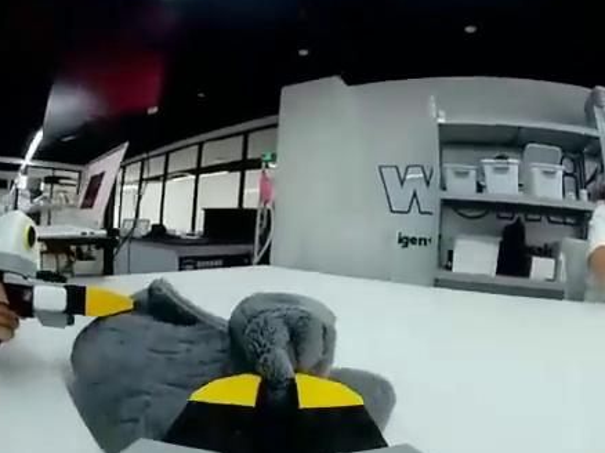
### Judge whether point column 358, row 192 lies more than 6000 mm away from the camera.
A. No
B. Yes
A.

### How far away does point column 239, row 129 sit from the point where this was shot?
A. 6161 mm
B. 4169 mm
B.

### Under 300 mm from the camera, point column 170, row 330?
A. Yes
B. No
A.

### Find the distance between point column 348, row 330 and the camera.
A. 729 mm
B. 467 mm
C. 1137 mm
B.

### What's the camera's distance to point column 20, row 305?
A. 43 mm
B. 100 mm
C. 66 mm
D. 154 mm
D.

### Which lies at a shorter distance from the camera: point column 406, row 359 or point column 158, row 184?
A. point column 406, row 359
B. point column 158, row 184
A.

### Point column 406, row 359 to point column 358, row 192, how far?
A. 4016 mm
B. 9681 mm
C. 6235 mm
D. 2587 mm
D.

